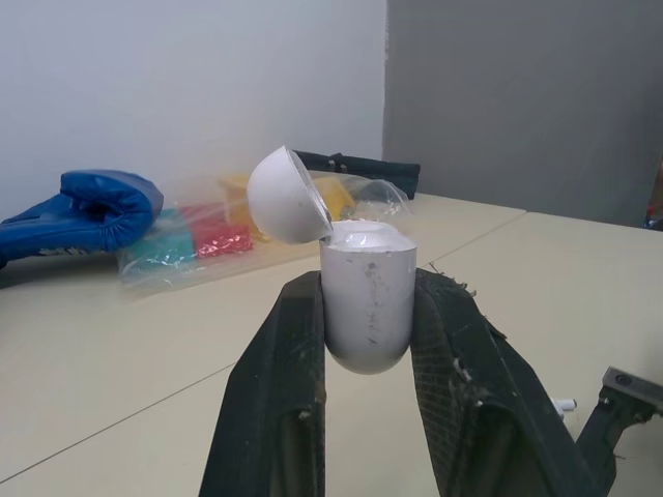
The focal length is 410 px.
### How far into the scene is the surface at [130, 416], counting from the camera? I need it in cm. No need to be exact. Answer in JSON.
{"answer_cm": 24}

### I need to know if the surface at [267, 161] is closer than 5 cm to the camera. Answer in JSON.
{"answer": false}

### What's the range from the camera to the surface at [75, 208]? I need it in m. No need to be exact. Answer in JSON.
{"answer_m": 0.48}

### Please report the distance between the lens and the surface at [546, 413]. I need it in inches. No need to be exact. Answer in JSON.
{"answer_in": 2}

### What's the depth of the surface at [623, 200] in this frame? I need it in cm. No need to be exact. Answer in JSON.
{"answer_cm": 83}

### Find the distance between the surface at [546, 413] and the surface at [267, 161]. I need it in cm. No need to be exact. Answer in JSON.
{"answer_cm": 7}

